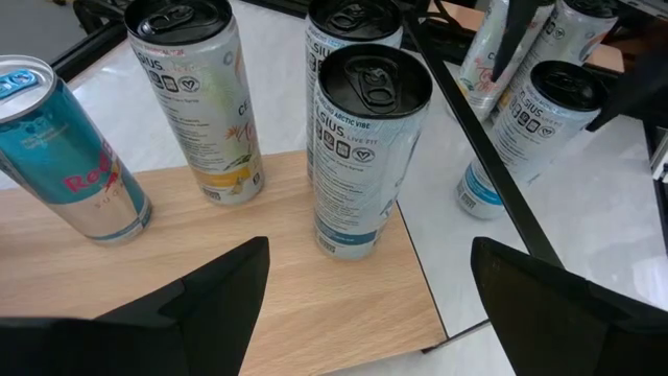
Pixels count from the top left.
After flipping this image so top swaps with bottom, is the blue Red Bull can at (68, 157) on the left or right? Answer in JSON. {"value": "left"}
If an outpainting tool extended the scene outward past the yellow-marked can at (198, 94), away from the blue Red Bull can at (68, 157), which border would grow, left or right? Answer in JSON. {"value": "right"}
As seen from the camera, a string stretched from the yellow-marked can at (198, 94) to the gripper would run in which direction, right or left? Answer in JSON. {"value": "right"}
